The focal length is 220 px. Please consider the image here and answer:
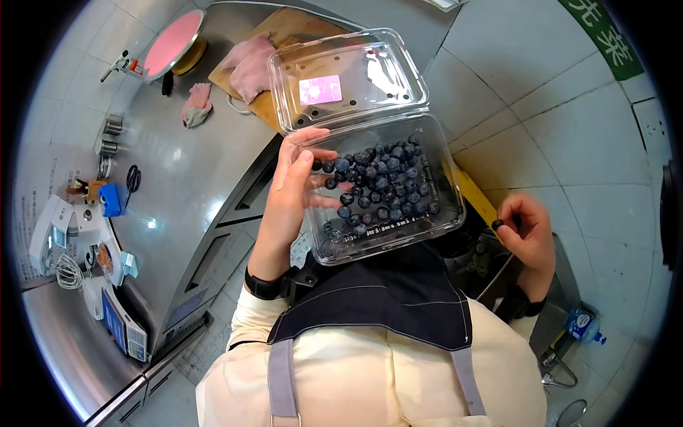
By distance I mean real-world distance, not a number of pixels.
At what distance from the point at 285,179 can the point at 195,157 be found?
0.492 metres

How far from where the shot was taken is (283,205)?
20.3 cm

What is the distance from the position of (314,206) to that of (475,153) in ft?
2.050

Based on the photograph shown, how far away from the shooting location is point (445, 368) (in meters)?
0.145

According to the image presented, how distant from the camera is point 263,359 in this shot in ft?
0.557

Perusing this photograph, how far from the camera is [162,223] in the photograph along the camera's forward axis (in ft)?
1.740

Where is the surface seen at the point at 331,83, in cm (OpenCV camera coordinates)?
(-1.6, -15.7, 22.7)

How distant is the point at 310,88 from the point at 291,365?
11.49 inches

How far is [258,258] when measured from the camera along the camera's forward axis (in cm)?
24.3

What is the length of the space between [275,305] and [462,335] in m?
0.246

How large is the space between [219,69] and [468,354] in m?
0.783

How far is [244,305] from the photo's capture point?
0.274 metres

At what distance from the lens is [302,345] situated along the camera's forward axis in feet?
0.549

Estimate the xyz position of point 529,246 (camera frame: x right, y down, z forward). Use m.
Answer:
(0.218, 0.037, 0.188)

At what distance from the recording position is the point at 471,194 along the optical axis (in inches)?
21.08

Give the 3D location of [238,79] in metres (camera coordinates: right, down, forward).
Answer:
(-0.269, -0.340, 0.422)

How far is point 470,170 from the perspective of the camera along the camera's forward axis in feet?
2.413
